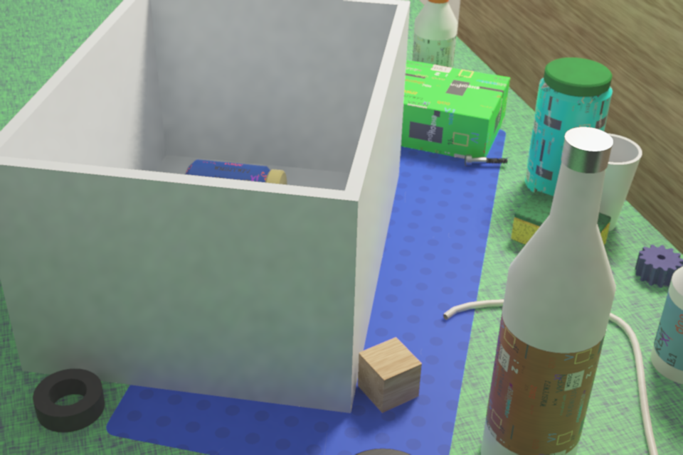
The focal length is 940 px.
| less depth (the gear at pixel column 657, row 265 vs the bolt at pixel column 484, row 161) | The gear |
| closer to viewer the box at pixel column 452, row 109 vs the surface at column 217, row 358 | The surface at column 217, row 358 |
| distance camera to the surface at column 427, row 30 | 1.25 meters |
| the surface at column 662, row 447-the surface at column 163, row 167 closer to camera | The surface at column 662, row 447 |
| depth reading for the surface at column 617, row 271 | 0.99 meters |
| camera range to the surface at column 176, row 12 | 1.05 meters |
